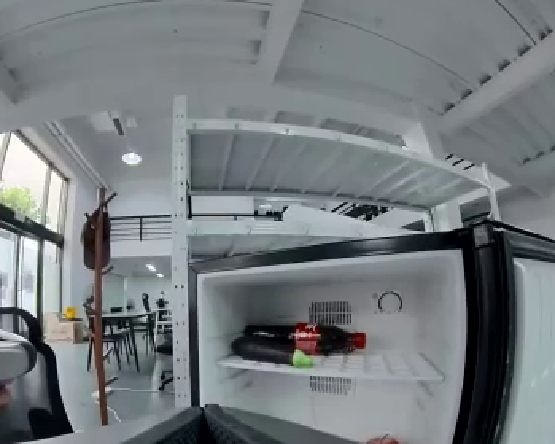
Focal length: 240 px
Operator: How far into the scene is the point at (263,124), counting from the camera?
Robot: The depth is 38.7 inches.
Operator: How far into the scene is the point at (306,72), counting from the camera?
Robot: The depth is 75.9 inches.
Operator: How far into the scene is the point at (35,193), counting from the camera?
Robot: The depth is 140.8 inches.
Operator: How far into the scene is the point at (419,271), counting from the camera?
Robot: The depth is 13.7 inches.
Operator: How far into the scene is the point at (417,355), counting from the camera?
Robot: The depth is 15.6 inches.
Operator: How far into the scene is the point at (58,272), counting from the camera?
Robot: The depth is 159.9 inches.
